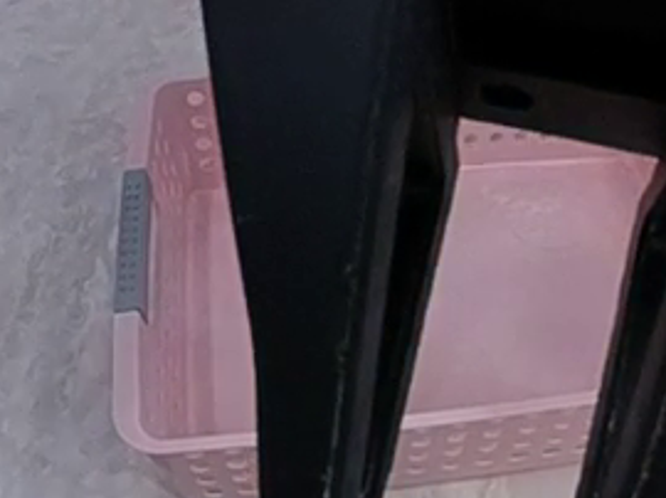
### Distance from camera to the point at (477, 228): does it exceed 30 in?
no

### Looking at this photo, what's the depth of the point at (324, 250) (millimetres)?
about 69 mm

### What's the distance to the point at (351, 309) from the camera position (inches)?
about 2.7 in

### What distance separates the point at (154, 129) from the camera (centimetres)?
about 42.0 cm

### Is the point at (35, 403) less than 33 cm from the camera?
no

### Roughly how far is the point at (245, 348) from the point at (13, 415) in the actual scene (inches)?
about 4.9 in

